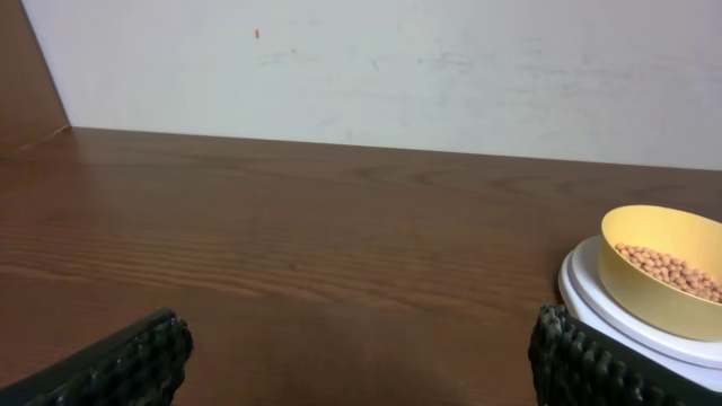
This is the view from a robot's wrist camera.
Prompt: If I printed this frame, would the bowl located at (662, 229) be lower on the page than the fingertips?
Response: No.

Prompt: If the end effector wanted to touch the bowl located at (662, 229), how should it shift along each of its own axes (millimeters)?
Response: 260 mm right, 87 mm down, 203 mm forward.

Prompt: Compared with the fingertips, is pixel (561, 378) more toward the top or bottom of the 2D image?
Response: Bottom.

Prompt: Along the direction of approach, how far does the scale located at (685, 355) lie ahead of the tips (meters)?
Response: 0.107 m.

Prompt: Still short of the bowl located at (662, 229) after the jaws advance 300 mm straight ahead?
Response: No.

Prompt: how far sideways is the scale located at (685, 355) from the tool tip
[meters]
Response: 0.221 m right.

